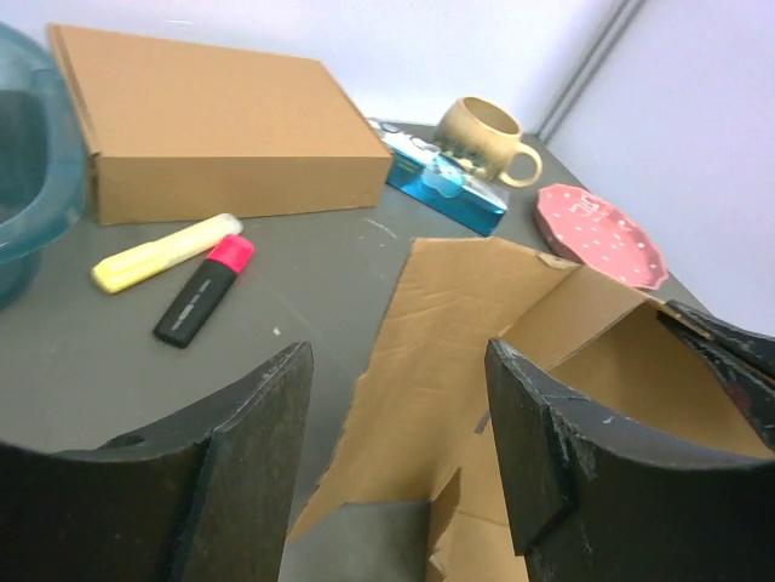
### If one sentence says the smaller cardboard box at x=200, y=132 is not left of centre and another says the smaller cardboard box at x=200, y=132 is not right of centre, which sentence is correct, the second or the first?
the second

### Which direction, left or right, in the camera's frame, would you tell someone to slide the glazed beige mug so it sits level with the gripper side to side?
left

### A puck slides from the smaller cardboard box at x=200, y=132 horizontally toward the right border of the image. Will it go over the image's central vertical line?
yes

